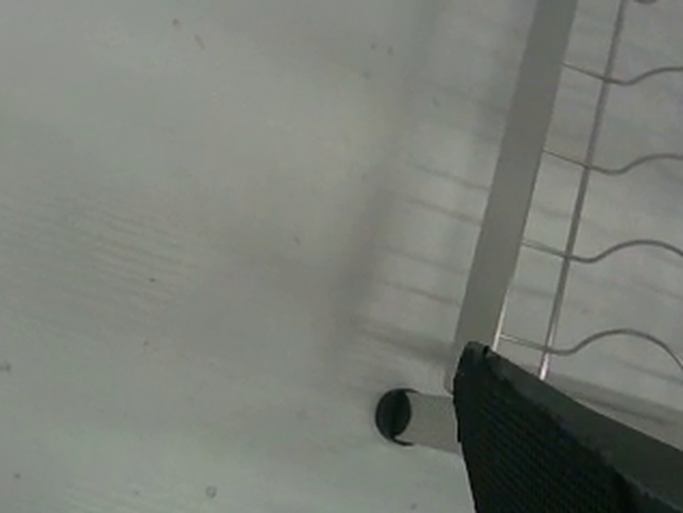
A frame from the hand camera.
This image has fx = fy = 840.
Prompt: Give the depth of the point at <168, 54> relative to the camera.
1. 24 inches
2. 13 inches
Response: 2

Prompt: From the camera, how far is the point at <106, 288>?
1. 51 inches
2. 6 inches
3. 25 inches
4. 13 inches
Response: 4

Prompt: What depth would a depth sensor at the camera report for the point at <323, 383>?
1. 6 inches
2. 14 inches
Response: 2

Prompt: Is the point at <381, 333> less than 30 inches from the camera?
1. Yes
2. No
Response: 1

